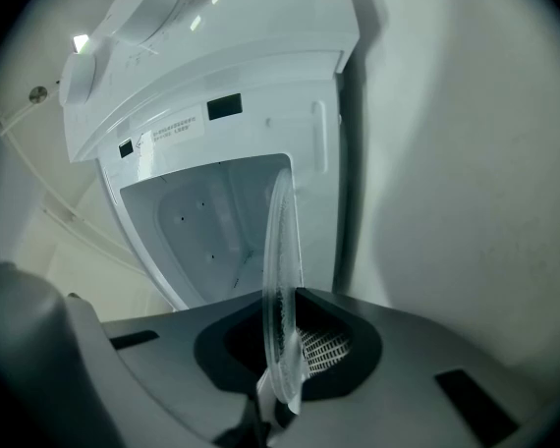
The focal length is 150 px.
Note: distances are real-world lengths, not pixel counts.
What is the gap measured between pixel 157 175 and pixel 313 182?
118 millimetres

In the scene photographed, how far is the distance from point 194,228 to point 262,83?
26.5cm

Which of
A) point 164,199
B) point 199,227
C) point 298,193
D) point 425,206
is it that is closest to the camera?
point 425,206

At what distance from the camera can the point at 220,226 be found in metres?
0.352

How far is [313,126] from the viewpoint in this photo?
0.071 m

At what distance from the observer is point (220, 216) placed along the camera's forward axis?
35.1 cm

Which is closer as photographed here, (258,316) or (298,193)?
(258,316)

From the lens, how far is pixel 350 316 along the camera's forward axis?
0.211 ft

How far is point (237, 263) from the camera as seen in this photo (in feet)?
1.282

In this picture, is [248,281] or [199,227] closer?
[199,227]

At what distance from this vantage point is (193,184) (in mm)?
254

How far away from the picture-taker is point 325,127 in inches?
2.78

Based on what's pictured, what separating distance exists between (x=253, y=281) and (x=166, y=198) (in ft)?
0.882

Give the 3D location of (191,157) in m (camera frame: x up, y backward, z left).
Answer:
(0.044, -0.087, 0.060)

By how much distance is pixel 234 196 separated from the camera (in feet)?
1.225

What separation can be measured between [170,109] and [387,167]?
13.3 centimetres

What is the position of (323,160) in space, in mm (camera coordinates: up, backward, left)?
(37, -80, -25)
